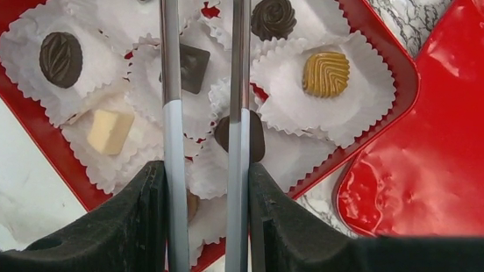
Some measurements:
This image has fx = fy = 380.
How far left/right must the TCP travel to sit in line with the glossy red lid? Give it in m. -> right by 0.170 meters
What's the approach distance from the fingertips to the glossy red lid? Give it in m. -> ~0.051 meters
